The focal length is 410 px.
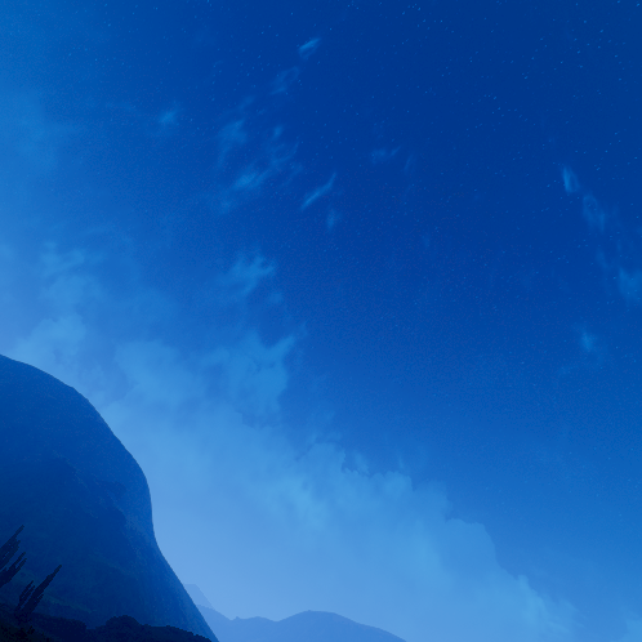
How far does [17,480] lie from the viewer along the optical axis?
79.6 m

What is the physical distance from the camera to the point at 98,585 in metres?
68.5

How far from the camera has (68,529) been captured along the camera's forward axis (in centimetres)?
7565

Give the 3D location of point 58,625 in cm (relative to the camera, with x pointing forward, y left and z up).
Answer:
(3810, 2307, -2666)

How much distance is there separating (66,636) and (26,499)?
48397 millimetres

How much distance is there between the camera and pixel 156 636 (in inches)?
1578

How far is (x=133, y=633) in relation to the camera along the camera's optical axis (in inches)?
1616

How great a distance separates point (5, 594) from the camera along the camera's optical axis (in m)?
49.5

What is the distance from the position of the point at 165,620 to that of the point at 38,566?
86.0ft

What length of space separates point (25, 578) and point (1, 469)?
90.7 feet

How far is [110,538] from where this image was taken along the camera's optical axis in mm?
82105

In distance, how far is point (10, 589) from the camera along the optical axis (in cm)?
5133

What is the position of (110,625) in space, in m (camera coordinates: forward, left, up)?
(42.75, 20.79, -29.93)

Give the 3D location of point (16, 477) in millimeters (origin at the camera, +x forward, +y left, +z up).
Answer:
(80298, 57646, -29243)

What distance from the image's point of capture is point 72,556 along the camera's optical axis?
234 ft
